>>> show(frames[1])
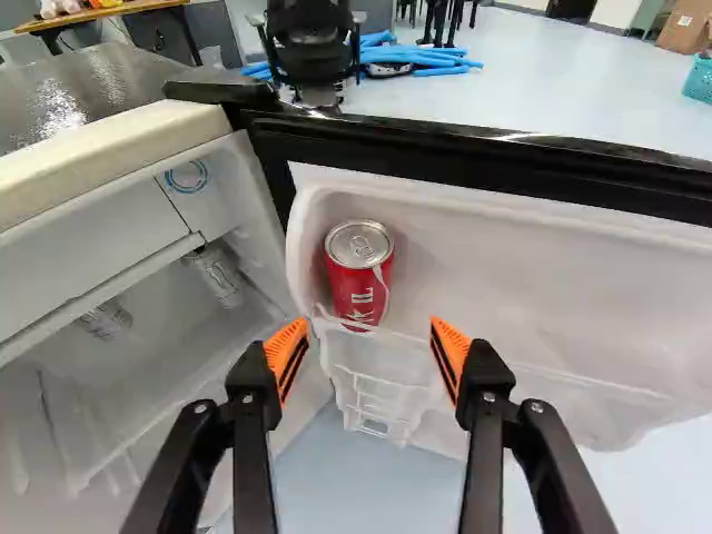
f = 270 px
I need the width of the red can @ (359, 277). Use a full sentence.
Measured across, the red can @ (359, 277) comes to 5.3 cm.
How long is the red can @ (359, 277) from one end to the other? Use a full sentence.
Physically, the red can @ (359, 277) is about 9.3 cm in length.
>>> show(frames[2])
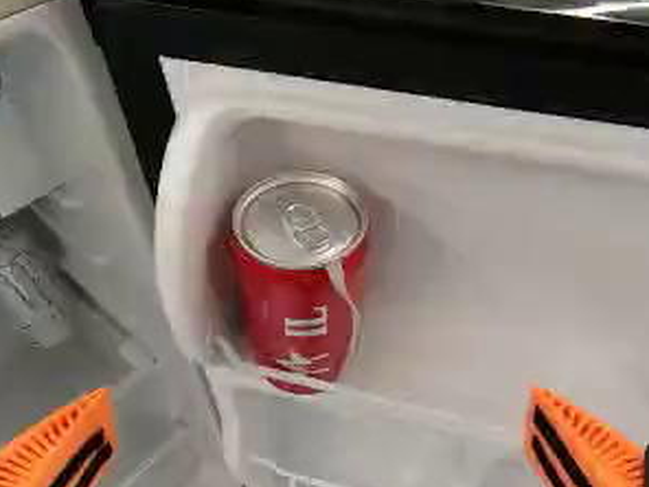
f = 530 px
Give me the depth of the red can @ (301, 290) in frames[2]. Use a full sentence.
The red can @ (301, 290) in frames[2] sits 20.2 cm from the camera.
